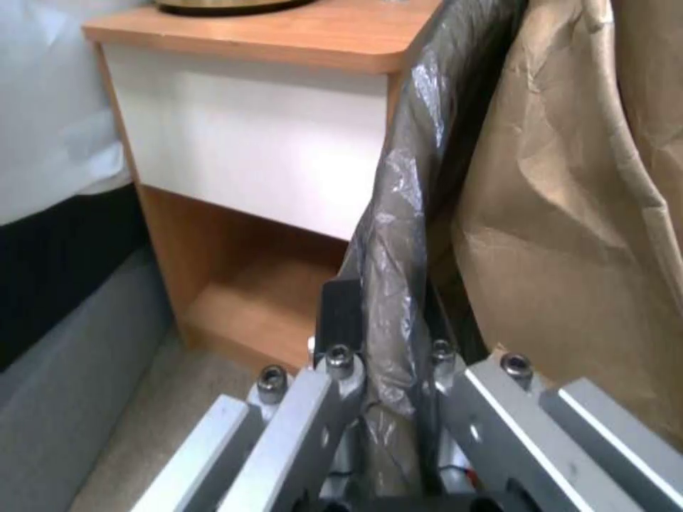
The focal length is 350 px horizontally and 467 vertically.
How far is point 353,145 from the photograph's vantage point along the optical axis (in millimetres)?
342

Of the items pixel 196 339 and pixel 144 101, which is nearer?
pixel 144 101

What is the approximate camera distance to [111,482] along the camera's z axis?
1.661 ft

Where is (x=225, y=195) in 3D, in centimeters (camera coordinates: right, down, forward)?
(-14.6, -6.3, 44.1)

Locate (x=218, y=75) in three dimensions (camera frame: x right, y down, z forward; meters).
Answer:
(-0.129, -0.149, 0.368)

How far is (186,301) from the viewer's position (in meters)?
0.630

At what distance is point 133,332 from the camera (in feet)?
1.899

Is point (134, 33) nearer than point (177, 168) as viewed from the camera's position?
Yes

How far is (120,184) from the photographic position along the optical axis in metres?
0.481

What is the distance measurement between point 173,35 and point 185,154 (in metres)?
0.120

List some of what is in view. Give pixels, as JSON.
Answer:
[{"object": "bag film", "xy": [395, 235]}]

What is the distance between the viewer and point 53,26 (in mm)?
384

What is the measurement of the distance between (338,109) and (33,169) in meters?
0.346

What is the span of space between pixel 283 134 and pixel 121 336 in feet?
1.289

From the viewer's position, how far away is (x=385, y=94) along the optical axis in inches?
12.10

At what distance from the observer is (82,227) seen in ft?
1.508

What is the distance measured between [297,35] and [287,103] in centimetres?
4.8

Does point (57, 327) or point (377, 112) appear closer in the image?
point (377, 112)
